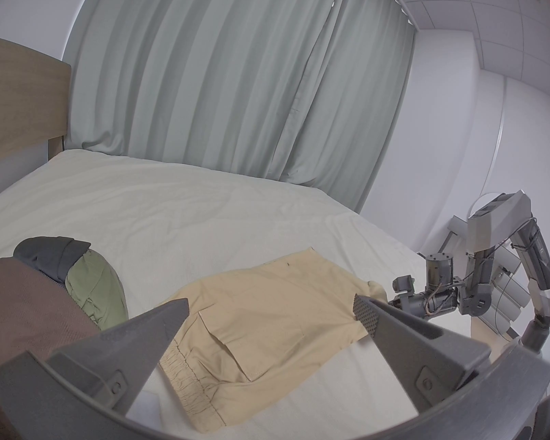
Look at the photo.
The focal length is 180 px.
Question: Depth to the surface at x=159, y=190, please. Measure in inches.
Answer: 22.4

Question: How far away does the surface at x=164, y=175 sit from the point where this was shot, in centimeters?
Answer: 72.0

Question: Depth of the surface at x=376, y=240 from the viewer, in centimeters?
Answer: 87.6

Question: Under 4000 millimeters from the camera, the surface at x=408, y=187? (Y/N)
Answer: Y

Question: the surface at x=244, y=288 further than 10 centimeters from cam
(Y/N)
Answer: Y

